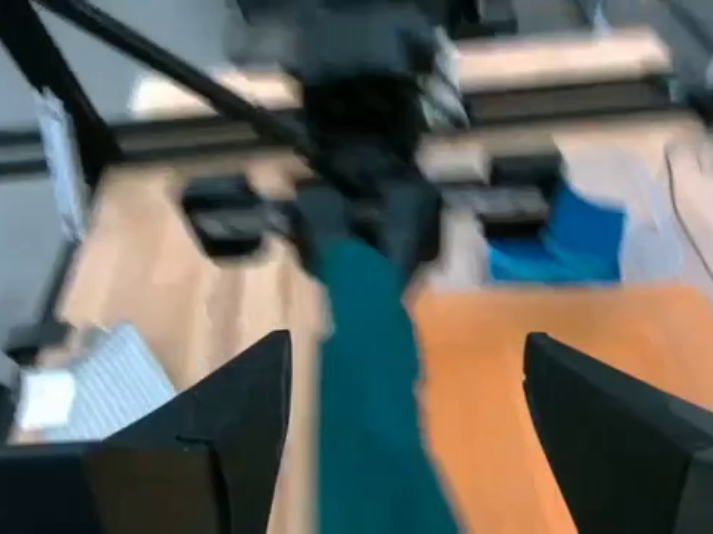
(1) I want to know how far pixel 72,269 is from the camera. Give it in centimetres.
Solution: 49.9
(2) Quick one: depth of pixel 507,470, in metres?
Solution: 0.351
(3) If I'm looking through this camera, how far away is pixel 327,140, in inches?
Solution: 8.8
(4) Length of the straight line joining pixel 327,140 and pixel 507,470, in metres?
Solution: 0.274
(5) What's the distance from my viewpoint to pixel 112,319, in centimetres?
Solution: 46.0
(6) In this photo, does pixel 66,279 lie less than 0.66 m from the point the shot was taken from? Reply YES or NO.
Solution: YES
